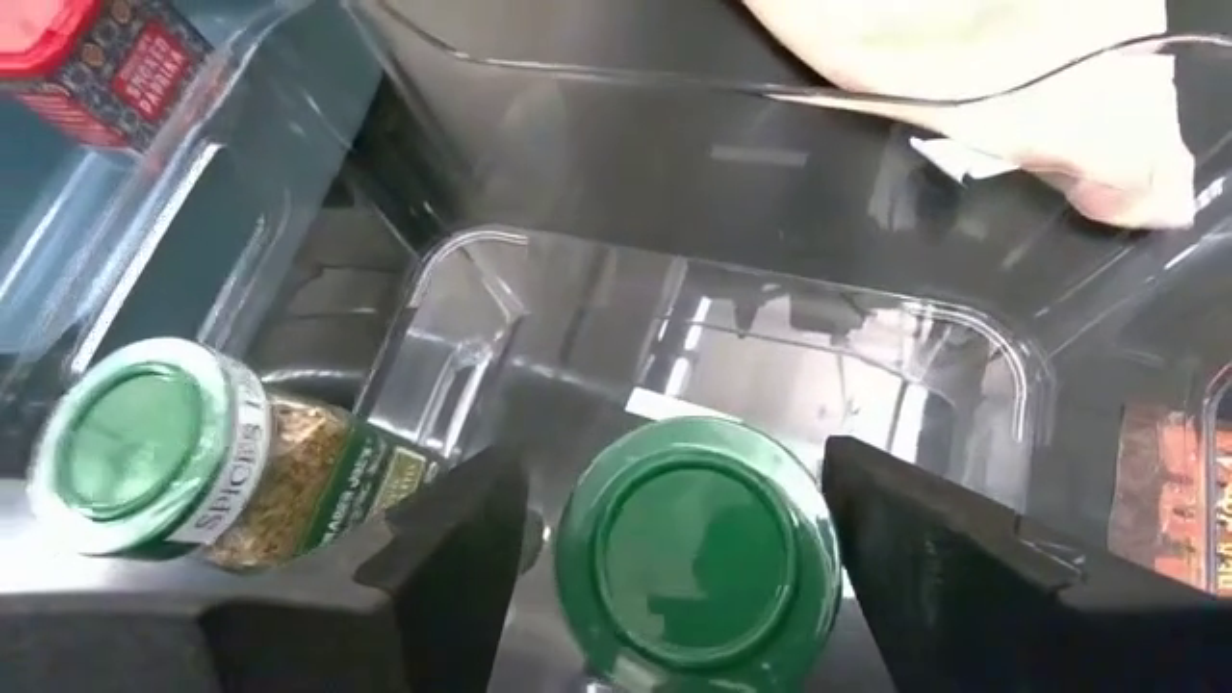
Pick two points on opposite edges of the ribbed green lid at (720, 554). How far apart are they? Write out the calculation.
Actual span ≈ 4.5 cm
Edge pixels: (553, 554), (838, 554)
Span in the image = 838 - 553 = 285 px
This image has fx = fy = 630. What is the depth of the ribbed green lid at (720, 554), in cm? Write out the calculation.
Distance = focal length · actual span / span in the image = 630 · 4.5 / 285 = 9.9 cm
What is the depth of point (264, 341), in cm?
20.5
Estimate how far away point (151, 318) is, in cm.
16.8
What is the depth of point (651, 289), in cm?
23.8
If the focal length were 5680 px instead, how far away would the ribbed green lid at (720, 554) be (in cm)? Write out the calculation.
Distance = focal length · actual span / span in the image = 5680 · 4.5 / 285 = 89.7 cm
